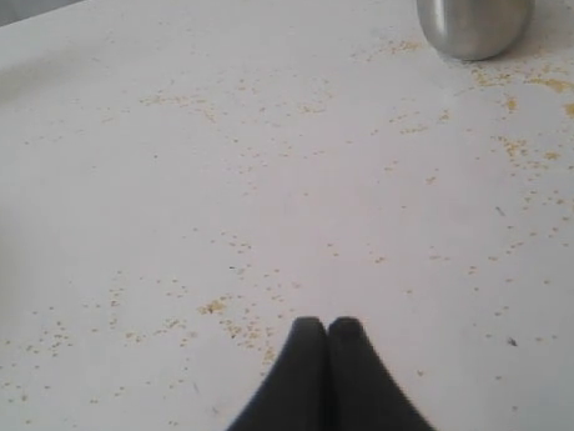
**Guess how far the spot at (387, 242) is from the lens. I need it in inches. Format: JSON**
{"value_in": 12.2}

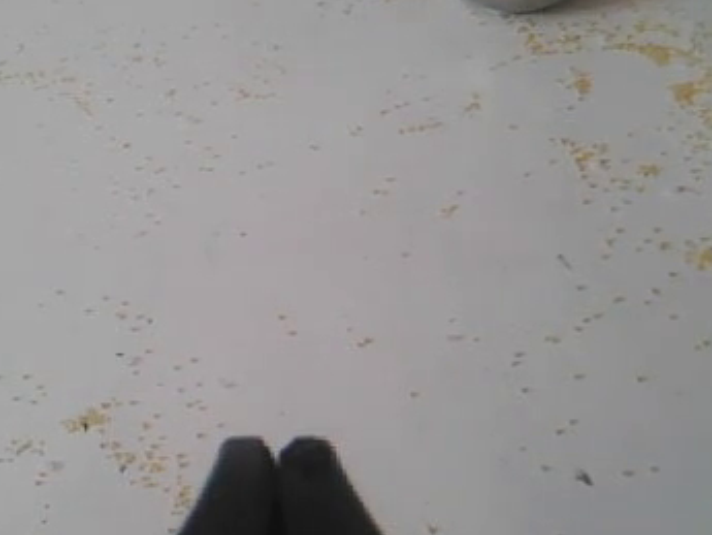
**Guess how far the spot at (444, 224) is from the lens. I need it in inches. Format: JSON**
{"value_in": 13.3}

